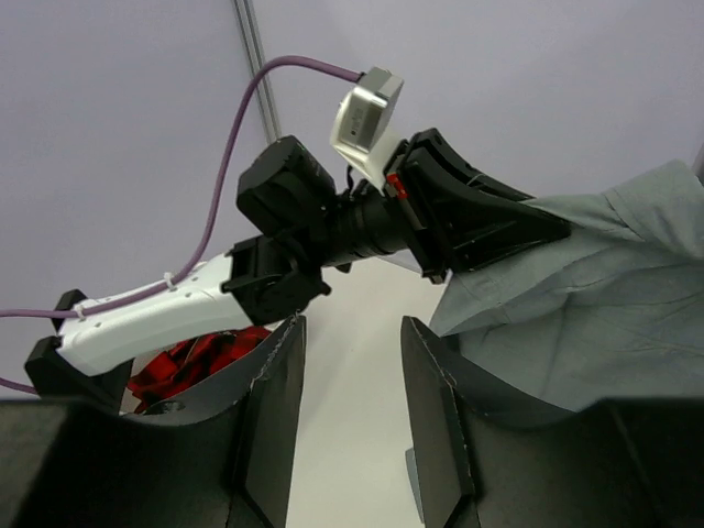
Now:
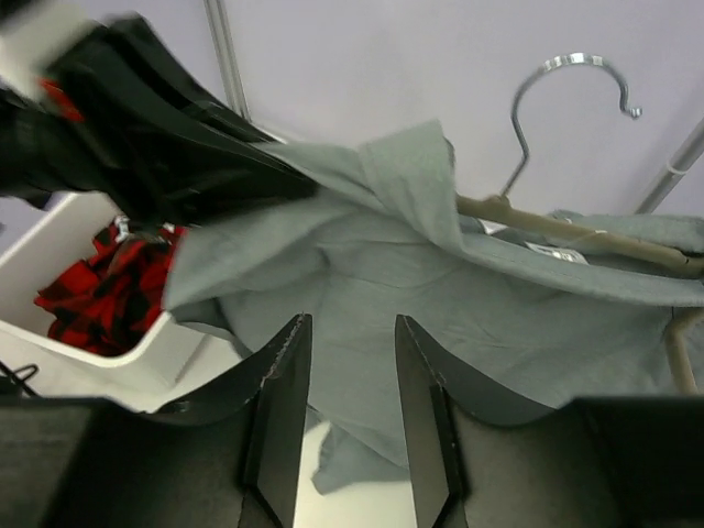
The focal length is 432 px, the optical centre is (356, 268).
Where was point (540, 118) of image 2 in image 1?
hidden
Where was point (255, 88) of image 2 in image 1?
hidden
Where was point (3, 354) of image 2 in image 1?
hidden
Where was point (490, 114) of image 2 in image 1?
hidden
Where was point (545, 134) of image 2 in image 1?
hidden
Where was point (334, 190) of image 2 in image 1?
moved
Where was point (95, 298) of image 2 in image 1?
[174, 383]
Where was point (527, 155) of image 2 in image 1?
hidden
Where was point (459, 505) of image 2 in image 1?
on the gripper
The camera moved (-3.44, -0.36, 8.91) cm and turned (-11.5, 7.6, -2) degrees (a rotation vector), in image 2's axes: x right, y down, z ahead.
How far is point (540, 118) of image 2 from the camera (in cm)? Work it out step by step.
Match in image 1: hidden, so can't triangulate
Estimated depth ≈ 68.3 cm
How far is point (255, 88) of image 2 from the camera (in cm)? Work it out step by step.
Match in image 1: hidden, so can't triangulate
Estimated depth ≈ 100.2 cm
